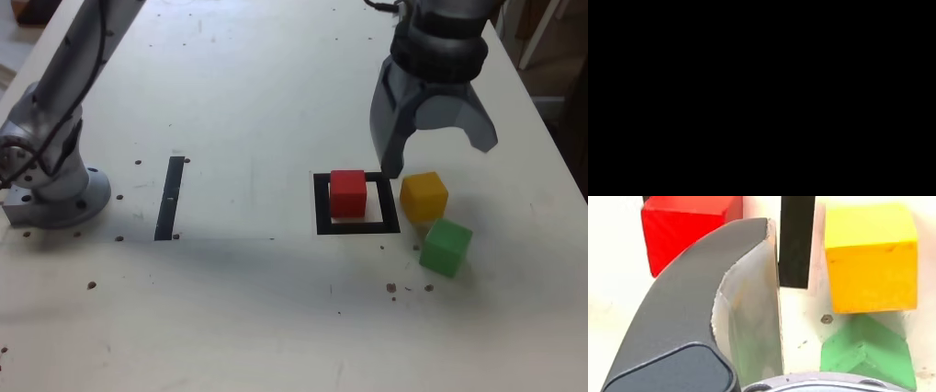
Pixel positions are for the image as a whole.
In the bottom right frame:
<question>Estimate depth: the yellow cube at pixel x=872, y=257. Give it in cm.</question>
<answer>It's roughly 17.3cm from the lens.</answer>
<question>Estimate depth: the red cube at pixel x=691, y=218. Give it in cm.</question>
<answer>It's roughly 17.2cm from the lens.</answer>
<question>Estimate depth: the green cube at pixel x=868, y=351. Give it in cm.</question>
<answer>It's roughly 21.1cm from the lens.</answer>
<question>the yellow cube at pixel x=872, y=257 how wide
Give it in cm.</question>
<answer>Around 4.0cm across.</answer>
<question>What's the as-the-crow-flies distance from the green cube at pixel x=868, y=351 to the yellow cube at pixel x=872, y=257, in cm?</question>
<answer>It comes to 6.5cm.</answer>
